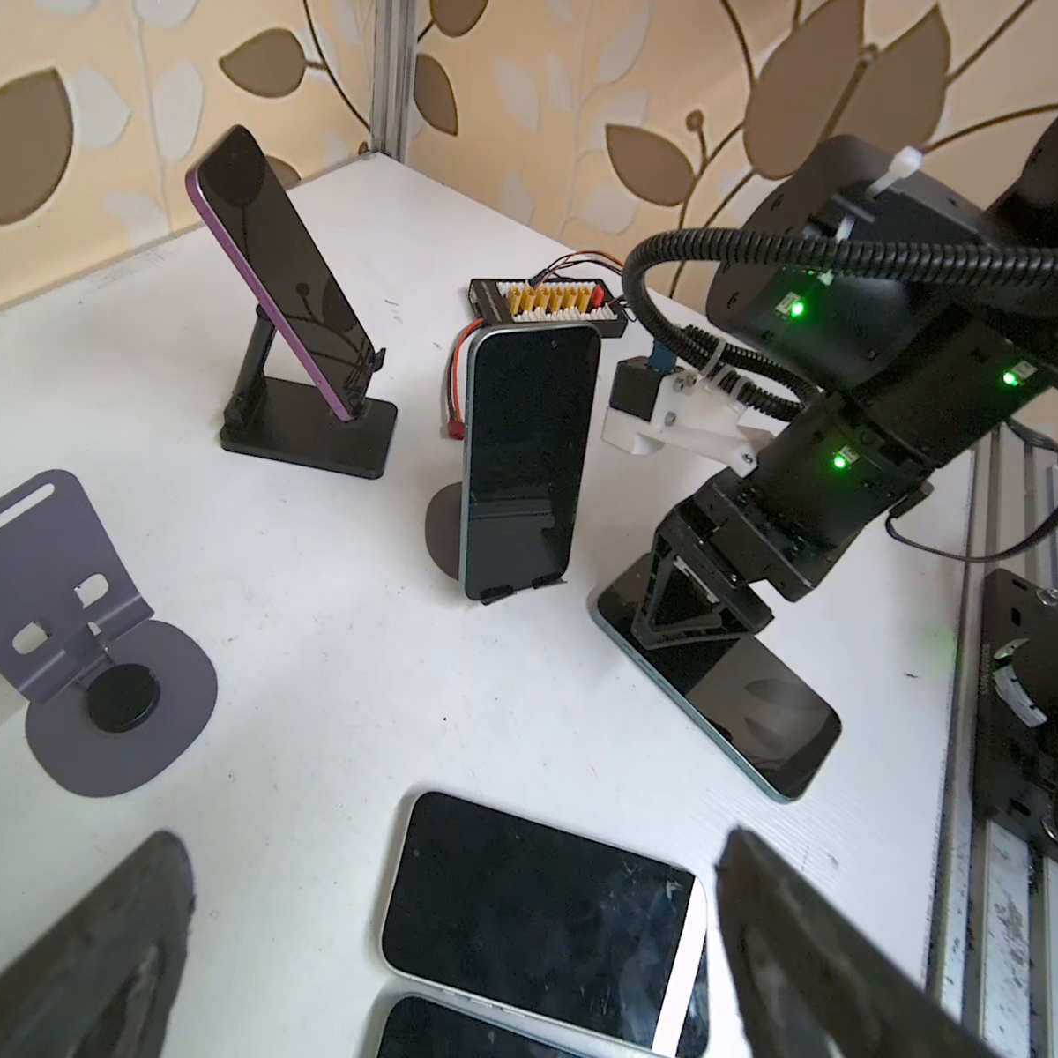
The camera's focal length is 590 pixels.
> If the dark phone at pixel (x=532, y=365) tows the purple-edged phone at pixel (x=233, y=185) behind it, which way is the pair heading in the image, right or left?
Right
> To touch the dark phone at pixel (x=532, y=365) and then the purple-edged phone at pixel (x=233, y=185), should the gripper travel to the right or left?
Left
